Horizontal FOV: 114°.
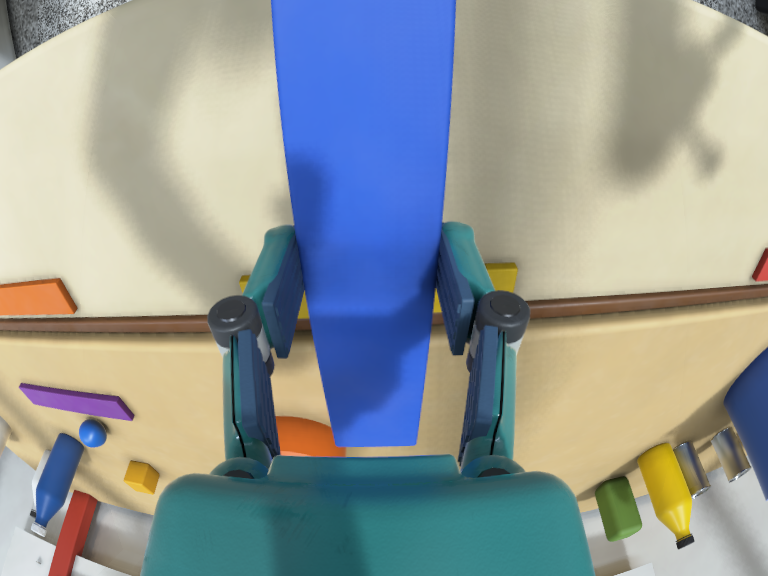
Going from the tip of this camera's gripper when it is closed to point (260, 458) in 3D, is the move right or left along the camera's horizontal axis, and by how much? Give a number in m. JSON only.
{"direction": "left", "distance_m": 0.022}

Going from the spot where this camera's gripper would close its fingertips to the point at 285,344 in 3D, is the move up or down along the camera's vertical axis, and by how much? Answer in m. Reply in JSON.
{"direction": "down", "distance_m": 0.024}

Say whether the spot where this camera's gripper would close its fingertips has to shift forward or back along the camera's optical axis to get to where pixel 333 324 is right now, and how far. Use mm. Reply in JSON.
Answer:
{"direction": "forward", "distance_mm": 18}

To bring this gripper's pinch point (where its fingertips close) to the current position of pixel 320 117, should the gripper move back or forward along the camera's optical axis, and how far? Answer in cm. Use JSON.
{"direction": "back", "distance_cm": 3.4}

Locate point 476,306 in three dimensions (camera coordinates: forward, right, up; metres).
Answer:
(0.113, 0.028, -0.006)

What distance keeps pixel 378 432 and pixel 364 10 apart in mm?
201

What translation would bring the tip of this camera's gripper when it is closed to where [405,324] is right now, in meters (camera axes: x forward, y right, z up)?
(0.019, 0.014, -0.021)

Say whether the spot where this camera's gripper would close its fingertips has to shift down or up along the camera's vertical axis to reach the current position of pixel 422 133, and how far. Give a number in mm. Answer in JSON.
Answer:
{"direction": "up", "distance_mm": 39}

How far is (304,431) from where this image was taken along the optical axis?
1.458 feet

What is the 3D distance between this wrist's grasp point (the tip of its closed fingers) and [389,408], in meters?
0.09

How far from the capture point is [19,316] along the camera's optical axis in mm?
390

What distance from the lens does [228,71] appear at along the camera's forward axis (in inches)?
9.25

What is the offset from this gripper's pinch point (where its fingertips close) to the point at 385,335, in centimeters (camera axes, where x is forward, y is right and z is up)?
(2.3, 0.6, -2.6)

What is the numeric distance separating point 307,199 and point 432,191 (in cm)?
4.0

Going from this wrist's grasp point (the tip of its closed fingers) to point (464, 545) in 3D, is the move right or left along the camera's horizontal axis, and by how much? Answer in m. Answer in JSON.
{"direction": "right", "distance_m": 0.016}

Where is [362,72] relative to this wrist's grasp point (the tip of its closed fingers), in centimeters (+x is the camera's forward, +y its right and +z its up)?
(-4.2, -0.1, 5.3)

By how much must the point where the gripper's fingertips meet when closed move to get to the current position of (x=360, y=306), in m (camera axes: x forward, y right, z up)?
(0.013, -0.004, -0.013)

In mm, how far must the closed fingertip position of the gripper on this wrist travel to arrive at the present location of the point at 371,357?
49

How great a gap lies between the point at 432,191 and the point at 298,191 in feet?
0.14

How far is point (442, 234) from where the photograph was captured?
0.13 meters
